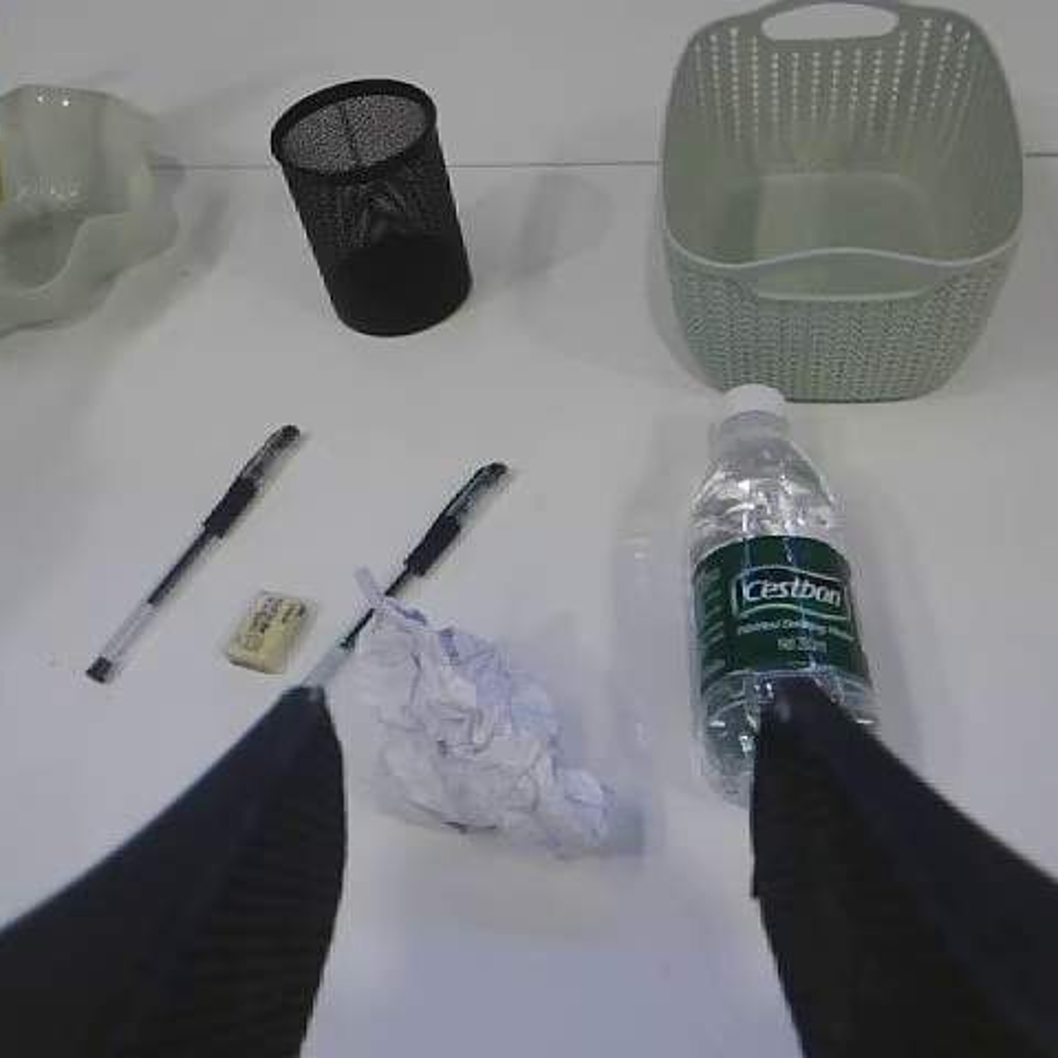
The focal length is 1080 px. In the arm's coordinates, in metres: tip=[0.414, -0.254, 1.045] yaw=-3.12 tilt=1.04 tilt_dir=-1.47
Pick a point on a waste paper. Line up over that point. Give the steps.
Waste paper: at (470, 739)
Spot straight below the gripper: (650, 1055)
Gap right in the picture ≈ -0.052 m
Gap up in the picture ≈ 0.091 m
Picture right, in the arm's axes = (cos(yaw), sin(yaw)) = (cos(-3.12), sin(-3.12)) = (-1.000, -0.022)
Picture up, in the arm's axes = (-sin(yaw), cos(yaw)) = (0.022, -1.000)
Move = gap right × picture right + gap up × picture up = -0.052 × (-1.000, -0.022) + 0.091 × (0.022, -1.000) = (0.054, -0.090) m
Target = tip + move = (0.414, -0.254) + (0.054, -0.090) = (0.468, -0.344) m
Length of the move = √(0.054² + (-0.090)²) = 0.105 m
Lined up to begin with (within 0.02 m)? 0.105 ≥ 0.02, so no
